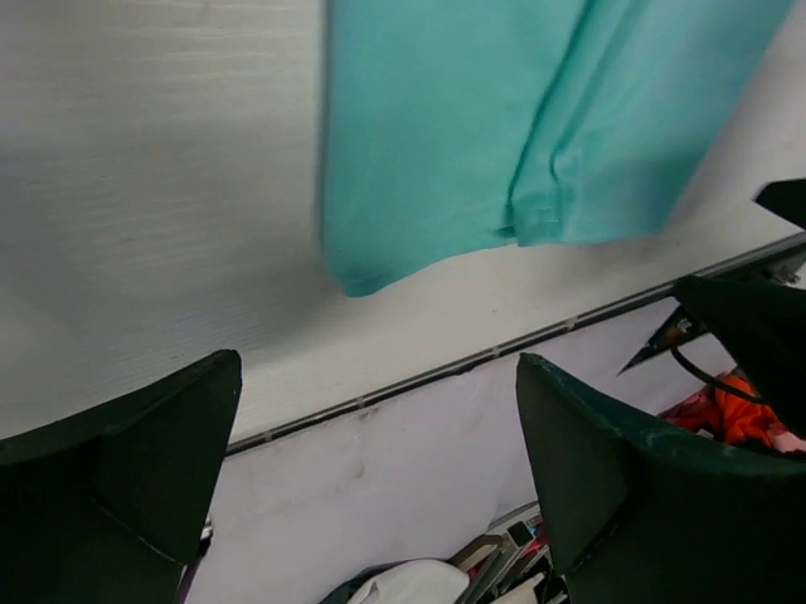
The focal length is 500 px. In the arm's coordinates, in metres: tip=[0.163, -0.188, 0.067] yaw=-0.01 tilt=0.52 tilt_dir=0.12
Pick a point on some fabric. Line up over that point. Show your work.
Fabric: pixel (499, 122)
Going straight down, the gripper lands at: (303, 254)
Gap right in the image ≈ 0.081 m
Gap up in the image ≈ 0.034 m
Image right, in the arm's axes = (cos(yaw), sin(yaw)) = (cos(-0.01), sin(-0.01)) = (1.000, -0.010)
Image up, in the arm's axes = (-sin(yaw), cos(yaw)) = (0.010, 1.000)
Move = gap right × image right + gap up × image up = 0.081 × (1.000, -0.010) + 0.034 × (0.010, 1.000) = (0.081, 0.033) m
New position = tip + move = (0.163, -0.188) + (0.081, 0.033) = (0.244, -0.155) m
Length of the move = √(0.081² + 0.033²) = 0.087 m
Lined up to begin with (within 0.02 m)? 0.087 ≥ 0.02, so no
